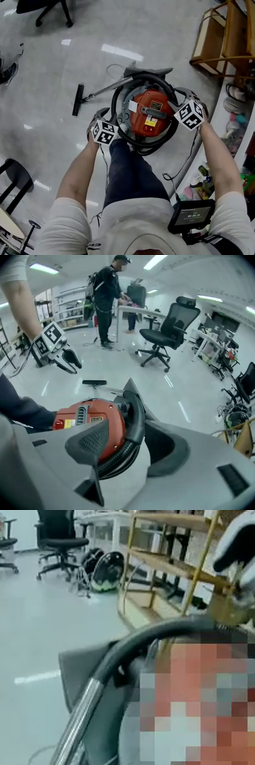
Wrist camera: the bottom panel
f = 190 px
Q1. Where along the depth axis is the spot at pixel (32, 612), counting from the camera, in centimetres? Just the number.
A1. 135.7

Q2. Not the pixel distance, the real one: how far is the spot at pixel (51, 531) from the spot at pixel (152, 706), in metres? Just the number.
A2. 2.546

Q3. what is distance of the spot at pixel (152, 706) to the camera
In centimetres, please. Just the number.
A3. 24.1

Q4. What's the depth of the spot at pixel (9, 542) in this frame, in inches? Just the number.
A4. 89.4

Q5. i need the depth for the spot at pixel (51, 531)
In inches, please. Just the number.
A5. 84.3

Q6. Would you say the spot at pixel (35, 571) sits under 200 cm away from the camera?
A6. No.

